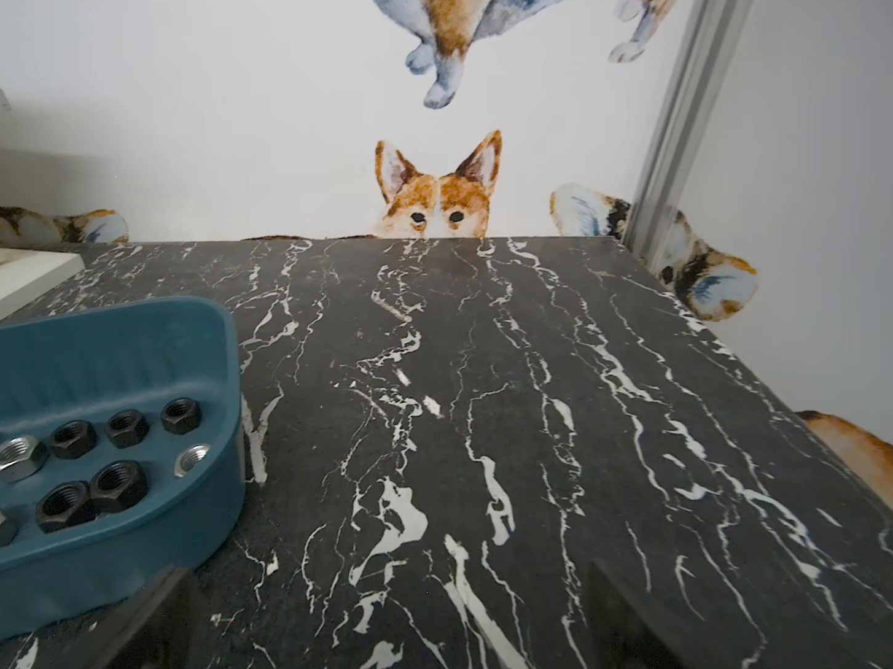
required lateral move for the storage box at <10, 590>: left
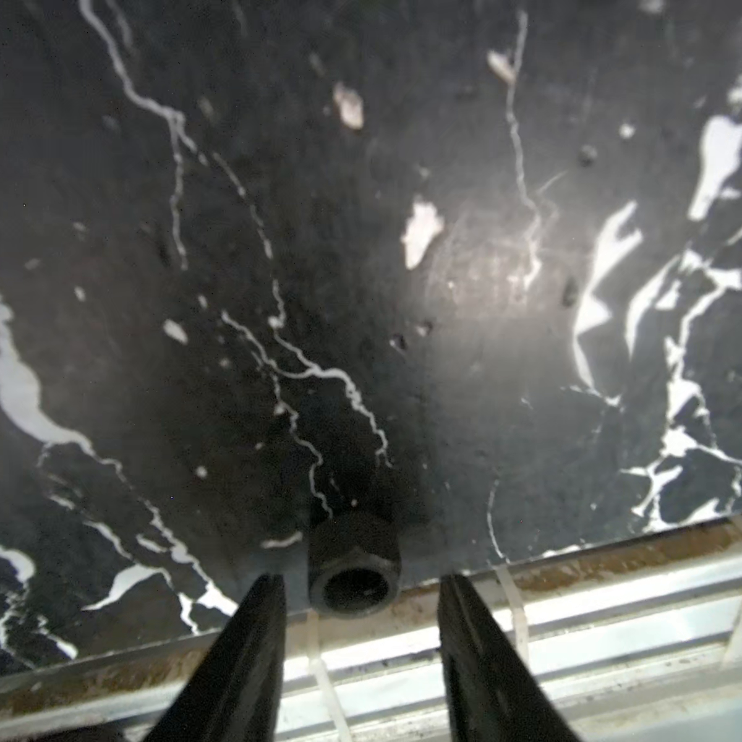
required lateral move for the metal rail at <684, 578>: right
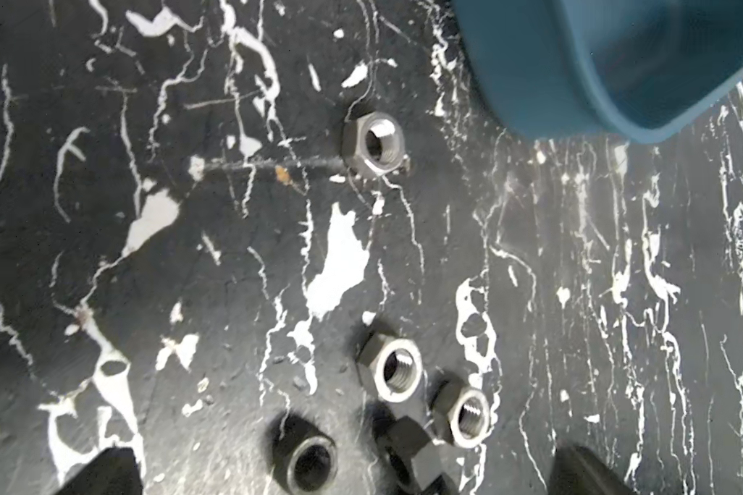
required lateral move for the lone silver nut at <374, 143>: right
